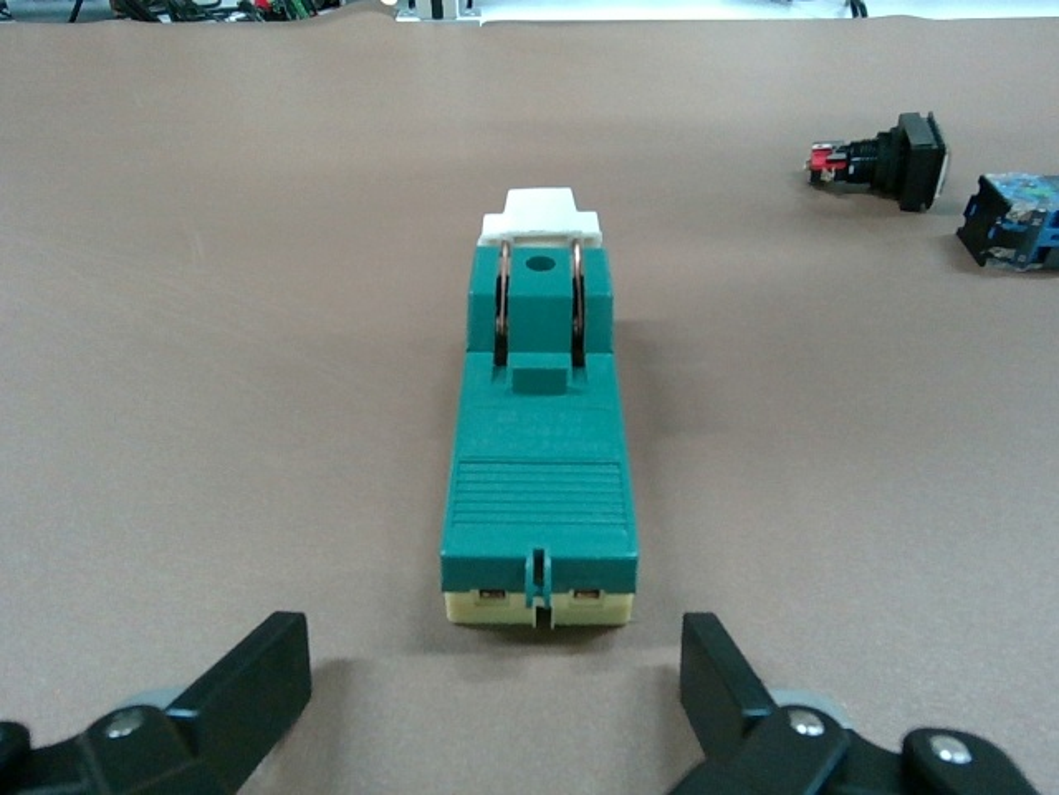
Operator: Before I do anything, I need to know how wide the boxy teal-green plastic load switch is. Tell me briefly.
Robot: Something like 0.042 metres.
